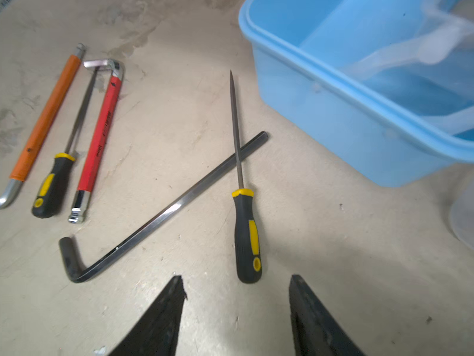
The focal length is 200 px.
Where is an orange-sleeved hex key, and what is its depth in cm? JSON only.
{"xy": [27, 158], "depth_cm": 21.5}
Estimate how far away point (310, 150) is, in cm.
16.8
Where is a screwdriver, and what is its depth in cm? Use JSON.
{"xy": [48, 200], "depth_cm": 18.4}
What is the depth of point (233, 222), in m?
0.161
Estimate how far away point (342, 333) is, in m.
0.063
